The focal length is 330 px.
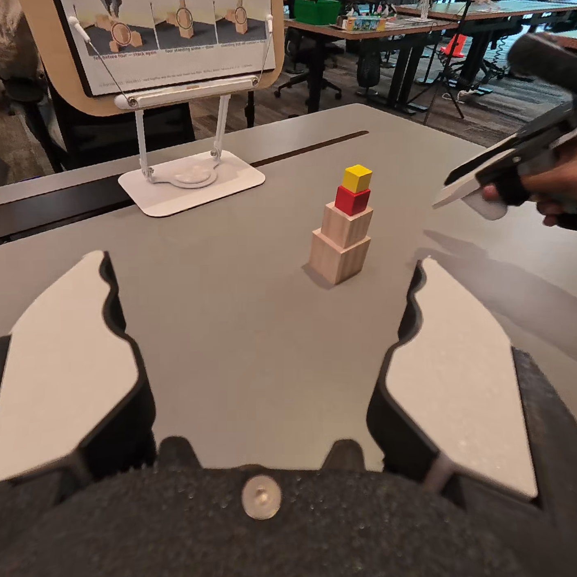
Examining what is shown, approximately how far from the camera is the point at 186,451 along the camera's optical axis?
0.059 metres

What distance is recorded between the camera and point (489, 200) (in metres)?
0.367

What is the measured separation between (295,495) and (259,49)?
1.901 feet

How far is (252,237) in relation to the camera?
0.465m

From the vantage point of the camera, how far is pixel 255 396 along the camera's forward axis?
0.303 metres

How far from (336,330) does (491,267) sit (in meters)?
0.248

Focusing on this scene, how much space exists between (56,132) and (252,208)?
1069 millimetres

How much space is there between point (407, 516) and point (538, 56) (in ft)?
1.353

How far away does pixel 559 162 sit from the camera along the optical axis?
0.333 m

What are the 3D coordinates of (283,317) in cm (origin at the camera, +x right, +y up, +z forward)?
(-0.8, -3.1, 36.9)

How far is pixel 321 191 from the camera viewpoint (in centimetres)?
56.9

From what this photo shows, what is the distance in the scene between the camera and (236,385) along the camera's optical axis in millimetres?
308

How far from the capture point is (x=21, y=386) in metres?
0.066

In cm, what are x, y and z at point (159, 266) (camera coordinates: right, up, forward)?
(-16.8, 3.0, 41.0)

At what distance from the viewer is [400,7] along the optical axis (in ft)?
9.184

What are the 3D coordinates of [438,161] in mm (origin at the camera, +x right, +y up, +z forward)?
(302, 262, 683)

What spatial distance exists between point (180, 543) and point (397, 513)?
0.031 meters
